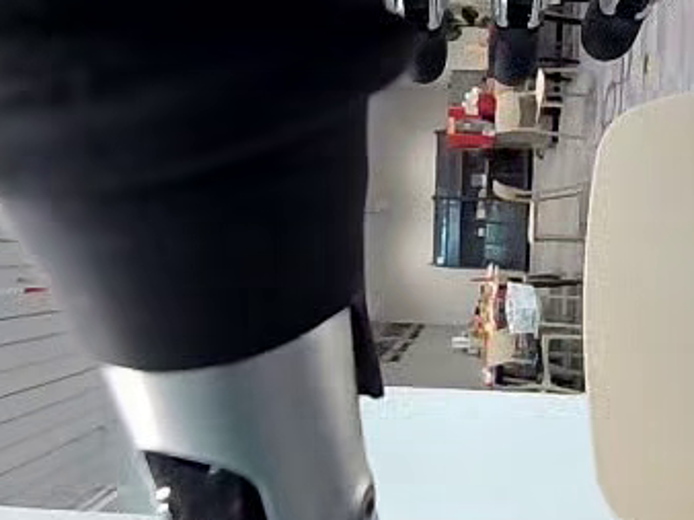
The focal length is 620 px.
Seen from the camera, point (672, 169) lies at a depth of 0.452 meters.
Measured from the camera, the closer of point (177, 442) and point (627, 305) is point (177, 442).
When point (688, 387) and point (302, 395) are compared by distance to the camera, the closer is point (302, 395).
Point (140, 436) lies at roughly 0.066 meters from the camera.
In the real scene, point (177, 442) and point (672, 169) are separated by 0.479 meters, point to point.
